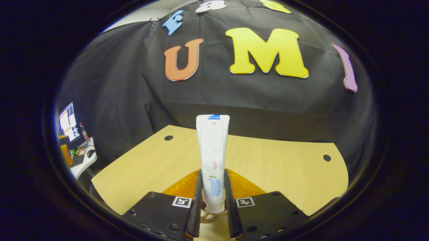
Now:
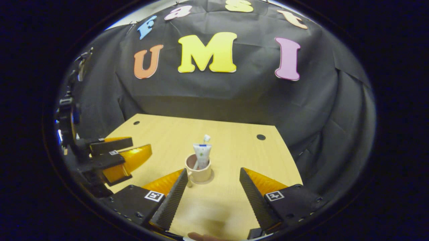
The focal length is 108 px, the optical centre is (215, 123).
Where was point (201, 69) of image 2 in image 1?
[265, 70]
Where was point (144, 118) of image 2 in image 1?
[179, 132]
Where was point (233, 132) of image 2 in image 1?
[302, 155]
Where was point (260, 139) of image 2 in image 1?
[326, 160]
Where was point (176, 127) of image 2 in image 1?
[230, 149]
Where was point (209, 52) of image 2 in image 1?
[272, 49]
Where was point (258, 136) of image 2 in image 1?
[324, 156]
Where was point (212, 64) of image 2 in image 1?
[279, 65]
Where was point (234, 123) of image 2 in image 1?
[298, 142]
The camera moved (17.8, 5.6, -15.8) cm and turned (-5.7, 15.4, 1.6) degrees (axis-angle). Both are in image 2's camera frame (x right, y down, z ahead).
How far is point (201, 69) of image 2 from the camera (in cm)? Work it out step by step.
Match in image 1: (265, 70)
Lens distortion: too large to triangulate
Estimated depth ≈ 53.8 cm
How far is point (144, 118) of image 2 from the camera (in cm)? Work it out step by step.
Match in image 1: (179, 132)
Lens distortion: too large to triangulate
Estimated depth ≈ 70.1 cm
